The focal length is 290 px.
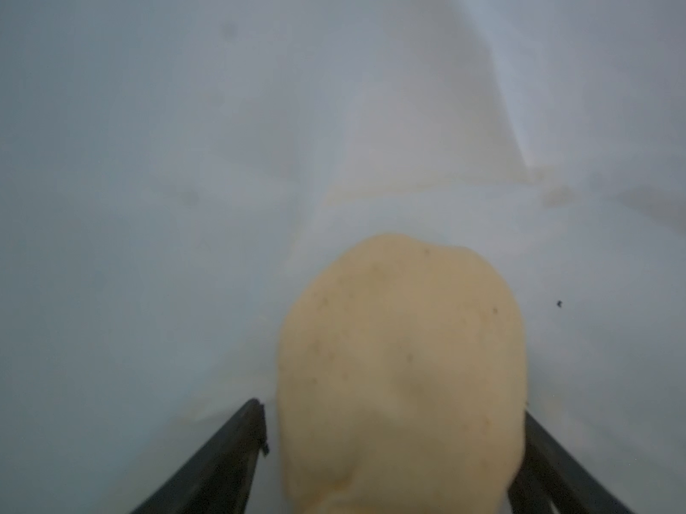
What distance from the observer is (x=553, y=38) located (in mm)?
209

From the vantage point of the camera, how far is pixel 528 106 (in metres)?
0.176

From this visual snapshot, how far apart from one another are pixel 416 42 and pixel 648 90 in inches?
6.63

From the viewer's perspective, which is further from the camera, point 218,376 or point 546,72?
point 546,72

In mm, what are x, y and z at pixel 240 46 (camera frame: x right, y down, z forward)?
(-80, -156, 234)

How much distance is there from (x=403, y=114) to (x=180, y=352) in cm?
17.9

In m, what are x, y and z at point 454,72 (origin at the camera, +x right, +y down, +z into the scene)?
(0.084, -0.131, 0.204)

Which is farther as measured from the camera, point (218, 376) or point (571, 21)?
point (571, 21)

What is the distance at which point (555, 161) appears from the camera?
15.2 cm

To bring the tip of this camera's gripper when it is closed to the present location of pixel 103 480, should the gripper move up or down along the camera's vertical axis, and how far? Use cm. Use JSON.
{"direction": "down", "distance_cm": 2.7}

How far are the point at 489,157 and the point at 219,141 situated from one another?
0.571 ft

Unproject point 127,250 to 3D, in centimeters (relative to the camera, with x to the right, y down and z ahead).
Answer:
(-11.2, -0.4, 16.6)

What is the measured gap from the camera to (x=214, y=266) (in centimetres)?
15.3

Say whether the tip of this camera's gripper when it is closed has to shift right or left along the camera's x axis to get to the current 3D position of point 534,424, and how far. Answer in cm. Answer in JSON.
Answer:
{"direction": "right", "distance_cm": 4.2}

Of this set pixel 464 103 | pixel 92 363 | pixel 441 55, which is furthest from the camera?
pixel 441 55

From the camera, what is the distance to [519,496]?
0.076m

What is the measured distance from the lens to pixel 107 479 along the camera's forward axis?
116mm

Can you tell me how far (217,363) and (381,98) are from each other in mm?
183

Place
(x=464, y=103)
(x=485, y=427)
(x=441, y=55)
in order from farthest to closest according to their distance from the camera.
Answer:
(x=441, y=55)
(x=464, y=103)
(x=485, y=427)

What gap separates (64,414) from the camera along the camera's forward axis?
13.0 centimetres

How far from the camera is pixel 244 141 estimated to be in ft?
0.649

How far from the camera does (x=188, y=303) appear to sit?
146 millimetres

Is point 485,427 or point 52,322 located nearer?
point 485,427

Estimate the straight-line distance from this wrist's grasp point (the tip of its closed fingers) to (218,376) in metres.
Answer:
0.069

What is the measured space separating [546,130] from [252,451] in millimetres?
213

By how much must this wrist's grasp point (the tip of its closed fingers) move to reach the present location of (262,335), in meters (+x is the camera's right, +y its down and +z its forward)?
(-0.045, -0.015, 0.037)

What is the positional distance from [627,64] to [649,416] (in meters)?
0.232
